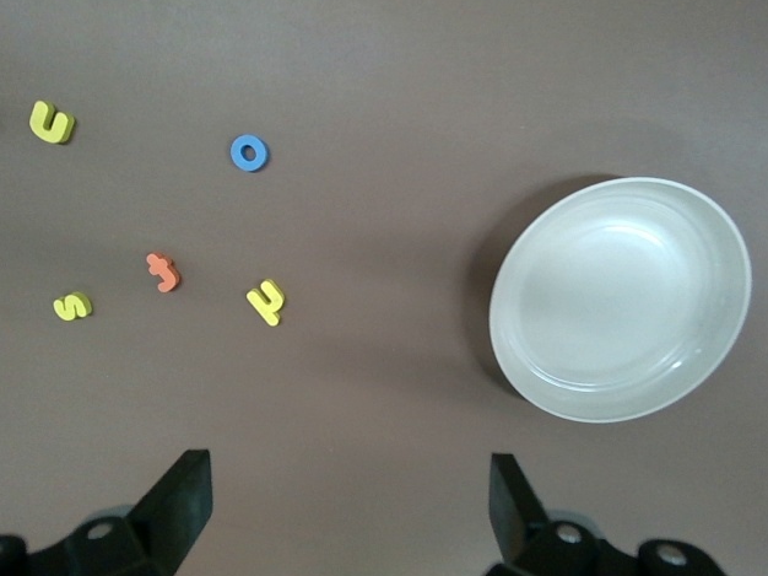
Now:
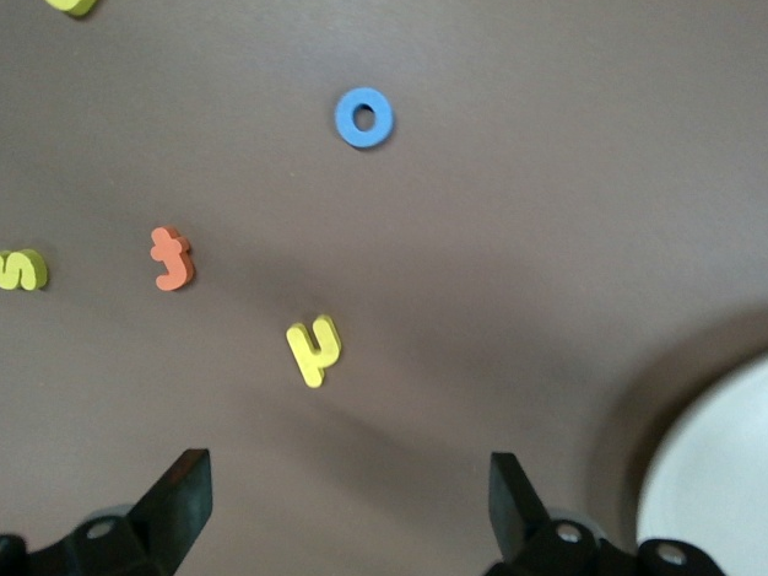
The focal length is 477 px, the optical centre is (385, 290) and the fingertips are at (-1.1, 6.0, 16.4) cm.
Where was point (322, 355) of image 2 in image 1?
[272, 303]
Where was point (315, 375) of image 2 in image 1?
[273, 317]
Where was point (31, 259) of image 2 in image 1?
[78, 297]
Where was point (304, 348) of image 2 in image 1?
[260, 302]
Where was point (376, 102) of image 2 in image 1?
[252, 142]
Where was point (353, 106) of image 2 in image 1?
[240, 147]
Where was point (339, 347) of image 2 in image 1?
[281, 295]
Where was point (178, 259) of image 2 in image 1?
[167, 270]
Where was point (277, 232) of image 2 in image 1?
[221, 236]
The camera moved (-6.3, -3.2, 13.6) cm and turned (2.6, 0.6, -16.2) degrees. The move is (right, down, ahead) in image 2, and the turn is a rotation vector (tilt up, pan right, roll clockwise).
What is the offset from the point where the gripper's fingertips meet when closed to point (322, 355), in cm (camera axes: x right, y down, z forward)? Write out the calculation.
In image 1: (272, 303)
Lens distortion: small
Corrected for the turn = (272, 303) rotated by (-2.6, -0.6, 16.2) degrees = (265, 292)
Disparity in y = 292 - 355 = -63 px
Pixels from centre = 292 - 290 = 2 px
Depth = (focal length * move down - pixels from centre * move ahead) / disparity = (477 * (-3.2) - 2 * 13.6) / (-63) = (-1526.4 - 27.2) / (-63) = -1553.6 / (-63) = 24.7 cm
Right of the camera = (x - centre x) * depth / focal length = (322 - 385) * 24.7 / 477 = -3.3 cm
Down from the camera = (y - centre y) * depth / focal length = (355 - 290) * 24.7 / 477 = 3.4 cm
Offset = (right, down, depth) - fingertips = (-3.3, 3.4, 24.7) - (-1.1, 6.0, 16.4) = (-2.2, -2.6, 8.3) cm
Would the fingertips close on that exact spot? no
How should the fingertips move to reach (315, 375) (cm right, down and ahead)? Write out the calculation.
In image 1: (273, 317)
Lens distortion: small
Corrected for the turn = (273, 317) rotated by (-2.6, -0.6, 16.2) degrees = (261, 305)
Disparity in y = 305 - 375 = -70 px
Pixels from centre = 305 - 290 = 15 px
Depth = (focal length * move down - pixels from centre * move ahead) / disparity = (477 * (-3.2) - 15 * 13.6) / (-70) = (-1526.4 - 204) / (-70) = -1730.4 / (-70) = 24.7 cm
Right of the camera = (x - centre x) * depth / focal length = (315 - 385) * 24.7 / 477 = -3.6 cm
Down from the camera = (y - centre y) * depth / focal length = (375 - 290) * 24.7 / 477 = 4.4 cm
Offset = (right, down, depth) - fingertips = (-3.6, 4.4, 24.7) - (-1.1, 6.0, 16.4) = (-2.5, -1.6, 8.3) cm
Would the fingertips close on that exact spot? no
